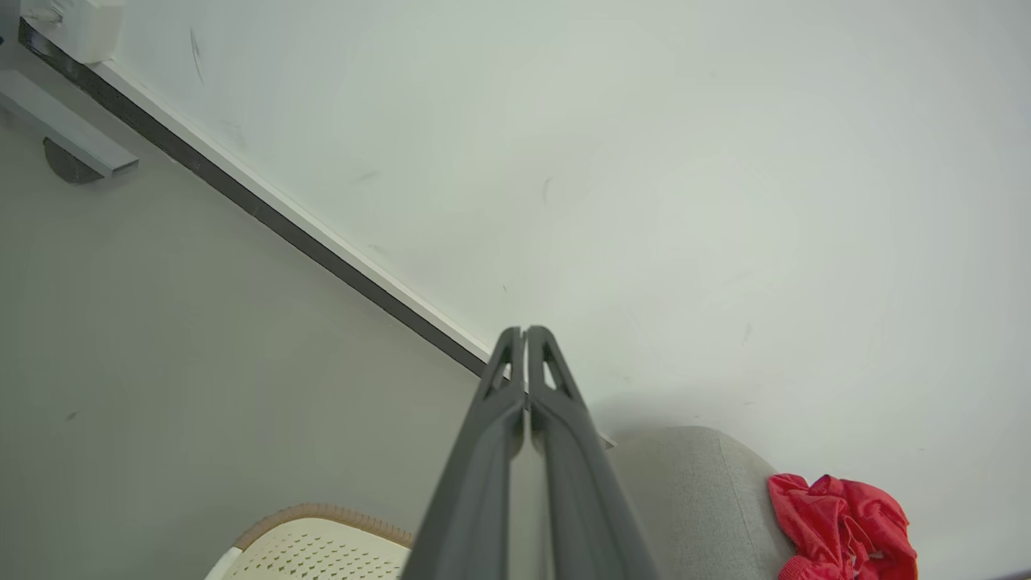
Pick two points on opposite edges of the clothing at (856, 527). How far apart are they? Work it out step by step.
True size ≈ 14.6 cm
Opposite edges: (780, 527), (906, 527)
Size in the image = 906 - 780 = 126 px
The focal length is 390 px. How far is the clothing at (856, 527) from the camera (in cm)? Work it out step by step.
Distance from the camera = focal length * true size / size in the image = 390 * 14.6 / 126 = 45.2 cm
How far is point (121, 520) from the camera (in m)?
0.339
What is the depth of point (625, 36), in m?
0.443
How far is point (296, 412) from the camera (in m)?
0.512
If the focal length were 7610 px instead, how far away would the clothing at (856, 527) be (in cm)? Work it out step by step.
Distance from the camera = focal length * true size / size in the image = 7610 * 14.6 / 126 = 881.8 cm
